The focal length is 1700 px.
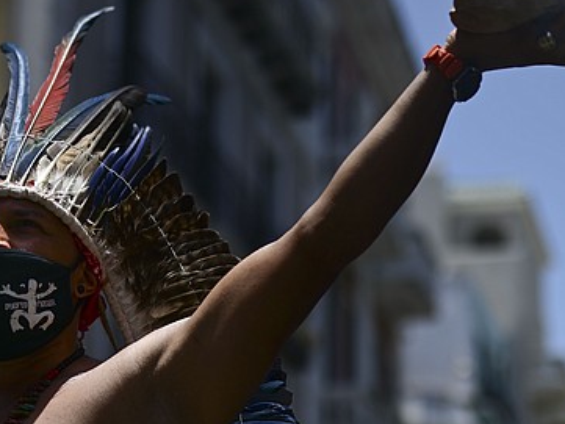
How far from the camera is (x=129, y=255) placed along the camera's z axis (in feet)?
11.2

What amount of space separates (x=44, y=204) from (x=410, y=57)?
84.2 ft

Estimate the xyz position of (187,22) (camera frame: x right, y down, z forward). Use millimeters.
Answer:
(-965, -1915, 17246)

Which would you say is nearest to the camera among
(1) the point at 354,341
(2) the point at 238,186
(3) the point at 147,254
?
(3) the point at 147,254

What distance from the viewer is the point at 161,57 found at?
16.3 metres

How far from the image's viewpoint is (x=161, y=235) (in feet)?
11.2

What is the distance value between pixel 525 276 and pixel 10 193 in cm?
4426

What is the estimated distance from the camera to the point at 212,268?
3.41 metres

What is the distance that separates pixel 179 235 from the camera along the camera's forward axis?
11.3 ft

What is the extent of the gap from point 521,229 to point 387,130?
44971mm

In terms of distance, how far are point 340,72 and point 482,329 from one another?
1449cm

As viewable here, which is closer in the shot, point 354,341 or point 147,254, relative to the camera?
point 147,254

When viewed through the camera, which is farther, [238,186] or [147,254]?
[238,186]

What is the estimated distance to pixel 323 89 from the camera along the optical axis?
22.8m

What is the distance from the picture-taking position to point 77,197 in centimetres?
333

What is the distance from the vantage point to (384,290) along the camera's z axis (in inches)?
1091

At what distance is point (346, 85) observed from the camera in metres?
26.4

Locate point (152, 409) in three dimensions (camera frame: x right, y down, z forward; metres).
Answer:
(-0.23, 0.35, 3.00)

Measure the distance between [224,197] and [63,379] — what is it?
14685 mm

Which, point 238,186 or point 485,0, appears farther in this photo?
point 238,186

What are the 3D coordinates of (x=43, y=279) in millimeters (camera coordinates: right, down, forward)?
(-443, 124, 3150)

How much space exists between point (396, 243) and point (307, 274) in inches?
951

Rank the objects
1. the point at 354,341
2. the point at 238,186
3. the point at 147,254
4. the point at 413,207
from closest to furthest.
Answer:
the point at 147,254
the point at 238,186
the point at 354,341
the point at 413,207
